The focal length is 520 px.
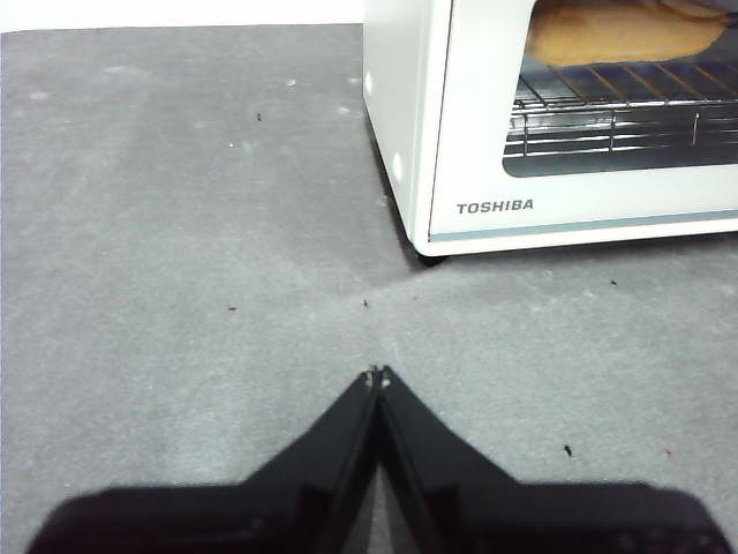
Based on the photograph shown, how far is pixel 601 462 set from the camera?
0.222m

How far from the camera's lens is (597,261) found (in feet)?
1.057

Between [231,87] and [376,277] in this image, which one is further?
[231,87]

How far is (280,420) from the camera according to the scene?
235 mm

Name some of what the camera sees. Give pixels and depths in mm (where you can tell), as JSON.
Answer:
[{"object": "oven", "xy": [484, 208], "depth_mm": 271}, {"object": "corn", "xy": [610, 34]}]

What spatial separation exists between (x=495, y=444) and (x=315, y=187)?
228 millimetres

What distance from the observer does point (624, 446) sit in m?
0.228

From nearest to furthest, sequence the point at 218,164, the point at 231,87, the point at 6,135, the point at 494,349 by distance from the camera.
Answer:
1. the point at 494,349
2. the point at 218,164
3. the point at 6,135
4. the point at 231,87

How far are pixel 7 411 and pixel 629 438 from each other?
0.277 m

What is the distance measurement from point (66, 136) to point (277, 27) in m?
0.324

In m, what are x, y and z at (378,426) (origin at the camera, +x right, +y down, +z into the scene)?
(0.000, 0.031, 0.109)

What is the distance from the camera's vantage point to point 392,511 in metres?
0.118

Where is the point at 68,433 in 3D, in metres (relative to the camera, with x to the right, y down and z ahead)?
(-0.134, 0.068, 0.229)

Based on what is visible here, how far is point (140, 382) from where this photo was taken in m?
0.249

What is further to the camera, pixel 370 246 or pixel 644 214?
pixel 370 246

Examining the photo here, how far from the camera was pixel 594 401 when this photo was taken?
0.804 ft

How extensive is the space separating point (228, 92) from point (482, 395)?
1.301 ft

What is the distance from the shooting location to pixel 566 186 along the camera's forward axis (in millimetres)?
269
